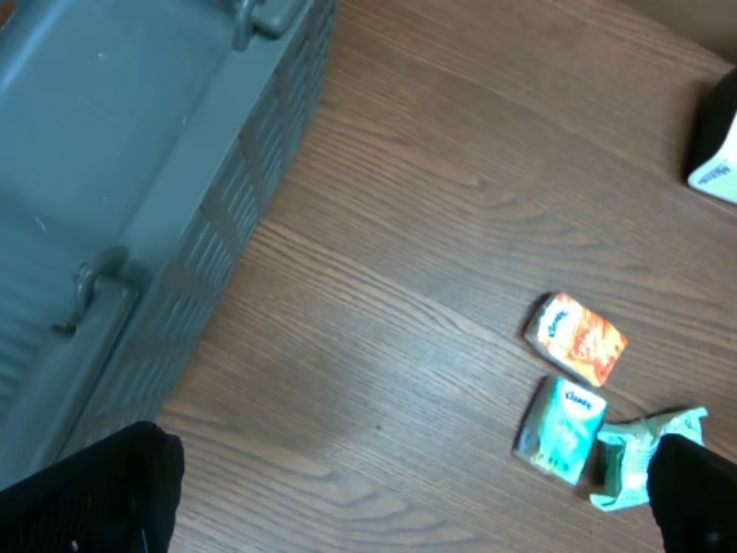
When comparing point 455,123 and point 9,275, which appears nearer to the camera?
point 9,275

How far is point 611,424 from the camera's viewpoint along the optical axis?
16.71 inches

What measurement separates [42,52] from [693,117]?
59.5 centimetres

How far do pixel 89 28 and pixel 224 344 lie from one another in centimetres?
27.9

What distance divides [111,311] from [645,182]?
47.3 centimetres

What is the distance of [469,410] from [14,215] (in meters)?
0.387

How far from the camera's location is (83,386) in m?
0.177

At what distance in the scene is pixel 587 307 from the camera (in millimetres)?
443

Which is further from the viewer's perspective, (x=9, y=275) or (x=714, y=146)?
(x=714, y=146)

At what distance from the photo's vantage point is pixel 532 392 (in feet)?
1.400

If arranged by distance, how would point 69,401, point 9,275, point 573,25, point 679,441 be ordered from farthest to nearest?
point 573,25 > point 9,275 > point 69,401 > point 679,441

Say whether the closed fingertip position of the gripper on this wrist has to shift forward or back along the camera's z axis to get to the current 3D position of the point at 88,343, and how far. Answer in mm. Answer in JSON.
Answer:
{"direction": "forward", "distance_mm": 82}

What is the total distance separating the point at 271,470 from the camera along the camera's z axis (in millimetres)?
403

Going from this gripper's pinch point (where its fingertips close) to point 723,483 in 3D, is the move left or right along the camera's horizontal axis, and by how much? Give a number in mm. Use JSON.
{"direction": "right", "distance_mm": 46}

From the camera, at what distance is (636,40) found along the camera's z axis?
492 mm

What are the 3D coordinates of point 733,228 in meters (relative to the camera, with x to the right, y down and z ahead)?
(0.365, -0.049, 0.466)

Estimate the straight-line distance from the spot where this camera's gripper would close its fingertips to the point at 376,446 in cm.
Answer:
33.4

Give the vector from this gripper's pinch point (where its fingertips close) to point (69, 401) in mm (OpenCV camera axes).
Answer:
(-106, 8, 79)

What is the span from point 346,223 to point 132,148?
0.584 ft

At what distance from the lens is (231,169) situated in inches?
9.71

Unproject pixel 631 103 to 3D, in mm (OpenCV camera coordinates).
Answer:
(266, -174, 480)

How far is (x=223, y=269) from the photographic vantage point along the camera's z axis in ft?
1.188

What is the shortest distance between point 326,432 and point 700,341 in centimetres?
35.7

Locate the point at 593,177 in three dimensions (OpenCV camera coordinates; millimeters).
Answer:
(217, -96, 463)

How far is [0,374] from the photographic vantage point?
1.249 ft

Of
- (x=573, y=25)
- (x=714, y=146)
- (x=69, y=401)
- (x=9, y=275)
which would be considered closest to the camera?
(x=69, y=401)
